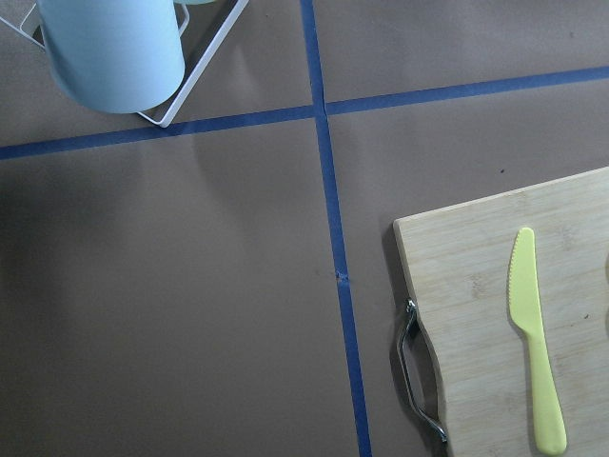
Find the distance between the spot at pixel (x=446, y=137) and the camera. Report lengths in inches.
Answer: The camera is separated from the spot at pixel (x=446, y=137) by 13.6 in.
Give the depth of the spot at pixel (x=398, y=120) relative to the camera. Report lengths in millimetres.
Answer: The camera sees the spot at pixel (x=398, y=120) at a depth of 345 mm.
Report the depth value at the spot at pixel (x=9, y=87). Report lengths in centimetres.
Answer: The spot at pixel (x=9, y=87) appears at a camera distance of 33.7 cm.
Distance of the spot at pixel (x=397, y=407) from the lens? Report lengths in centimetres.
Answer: The range from the camera to the spot at pixel (x=397, y=407) is 34.5 cm.
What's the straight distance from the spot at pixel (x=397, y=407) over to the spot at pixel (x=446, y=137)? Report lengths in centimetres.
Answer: The actual distance between the spot at pixel (x=397, y=407) and the spot at pixel (x=446, y=137) is close to 21.4 cm.
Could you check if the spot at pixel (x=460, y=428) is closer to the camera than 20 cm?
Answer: No
